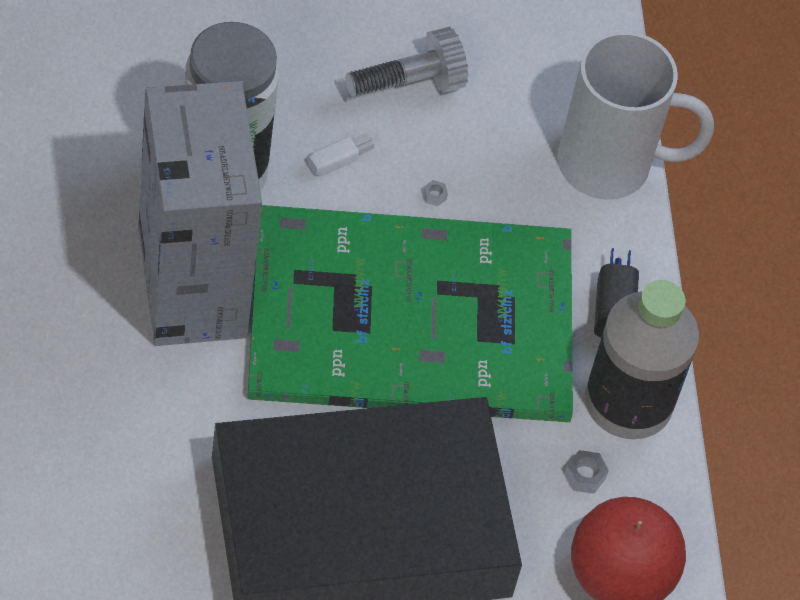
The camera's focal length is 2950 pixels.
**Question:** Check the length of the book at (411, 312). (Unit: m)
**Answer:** close to 0.23 m

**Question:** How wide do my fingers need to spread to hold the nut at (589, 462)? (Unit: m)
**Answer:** 0.03 m wide.

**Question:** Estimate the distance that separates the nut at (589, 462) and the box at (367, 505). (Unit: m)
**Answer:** ~0.18 m

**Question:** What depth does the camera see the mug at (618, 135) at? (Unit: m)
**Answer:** It's 2.14 m away.

